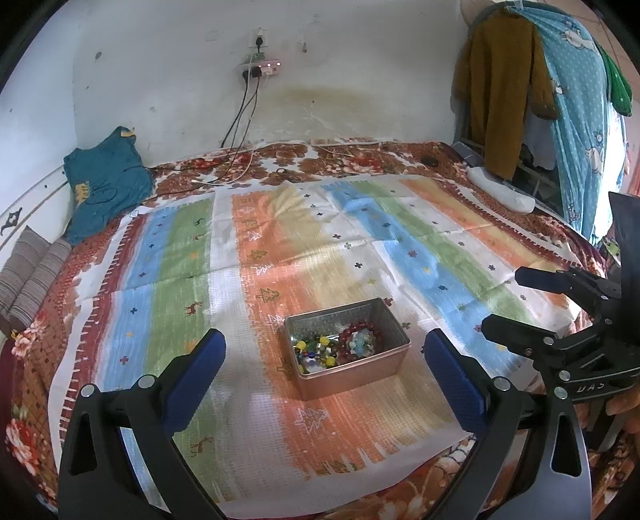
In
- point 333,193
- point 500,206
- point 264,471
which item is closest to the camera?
point 264,471

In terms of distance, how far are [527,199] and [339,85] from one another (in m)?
1.03

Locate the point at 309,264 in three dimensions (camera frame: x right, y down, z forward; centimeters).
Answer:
(-3.0, 0.1, 49.4)

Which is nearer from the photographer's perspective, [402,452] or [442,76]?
[402,452]

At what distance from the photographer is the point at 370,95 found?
1.02 meters

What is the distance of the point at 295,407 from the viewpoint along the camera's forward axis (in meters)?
0.27

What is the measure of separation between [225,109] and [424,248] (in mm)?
1001

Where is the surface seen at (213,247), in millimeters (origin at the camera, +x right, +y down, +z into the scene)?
(-253, -37, 522)

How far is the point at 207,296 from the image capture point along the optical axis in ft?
1.31

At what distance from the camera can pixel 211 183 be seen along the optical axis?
2.676ft

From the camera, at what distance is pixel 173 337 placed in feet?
1.07

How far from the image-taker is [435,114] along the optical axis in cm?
115.3

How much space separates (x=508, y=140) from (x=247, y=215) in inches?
47.40

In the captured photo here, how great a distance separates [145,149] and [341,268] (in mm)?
1101

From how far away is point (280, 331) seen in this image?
1.195 ft

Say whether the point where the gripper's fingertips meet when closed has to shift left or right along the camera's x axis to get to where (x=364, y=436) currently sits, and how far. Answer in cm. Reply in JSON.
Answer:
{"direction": "right", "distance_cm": 4.6}

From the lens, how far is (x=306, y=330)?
33.3 centimetres

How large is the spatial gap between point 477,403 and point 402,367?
0.28 metres

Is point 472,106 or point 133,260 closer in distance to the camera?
point 133,260

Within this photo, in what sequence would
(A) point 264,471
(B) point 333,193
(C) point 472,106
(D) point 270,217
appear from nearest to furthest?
(A) point 264,471, (D) point 270,217, (B) point 333,193, (C) point 472,106

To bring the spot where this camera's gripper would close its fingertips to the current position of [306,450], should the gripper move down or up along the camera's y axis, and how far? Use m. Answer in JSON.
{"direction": "down", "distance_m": 0.171}

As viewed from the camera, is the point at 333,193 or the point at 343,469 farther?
the point at 333,193

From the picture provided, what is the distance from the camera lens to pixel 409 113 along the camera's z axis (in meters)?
1.12

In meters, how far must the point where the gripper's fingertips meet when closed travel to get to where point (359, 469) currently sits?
0.19

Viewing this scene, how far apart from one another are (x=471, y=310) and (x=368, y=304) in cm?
22.8

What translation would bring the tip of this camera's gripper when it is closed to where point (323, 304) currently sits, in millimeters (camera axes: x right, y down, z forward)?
(-2, 35, 287)

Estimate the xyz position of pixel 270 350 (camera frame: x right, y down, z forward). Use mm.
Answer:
(-77, 124, 332)
